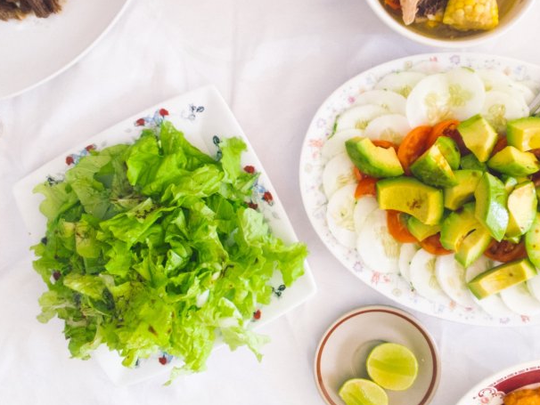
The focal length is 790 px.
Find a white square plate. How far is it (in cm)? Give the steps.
Pixel: (202, 134)
Endpoints: (103, 132), (292, 307)
Size in the image = sqrt((292 - 103)**2 + (307 - 132)**2) = 258 px
True size ~ 23.1 cm
Depth = focal length * true size / size in the image = 790 * 23.1 / 258 = 70.7 cm
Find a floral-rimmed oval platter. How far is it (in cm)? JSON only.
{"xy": [496, 102], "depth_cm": 67.9}
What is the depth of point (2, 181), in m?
0.736
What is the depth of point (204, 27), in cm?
73.0
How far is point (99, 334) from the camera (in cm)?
66.6
